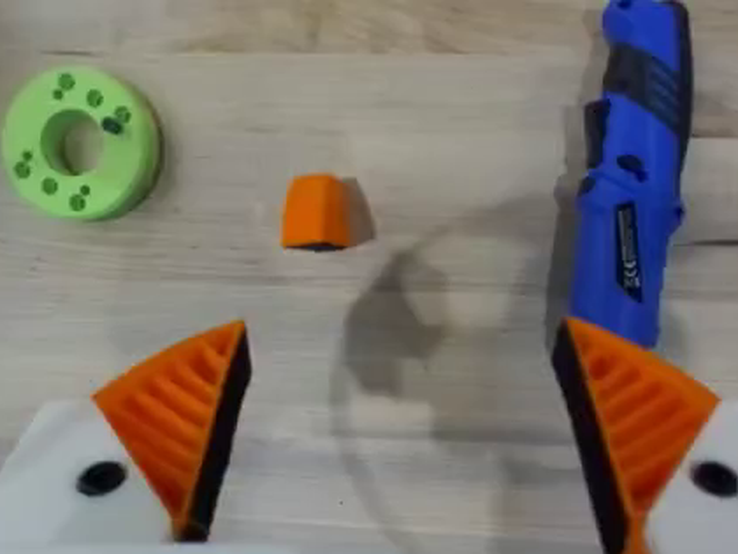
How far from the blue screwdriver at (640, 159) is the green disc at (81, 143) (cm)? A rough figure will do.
32 cm
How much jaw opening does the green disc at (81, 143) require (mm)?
92 mm
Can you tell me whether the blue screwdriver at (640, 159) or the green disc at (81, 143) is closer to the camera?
the blue screwdriver
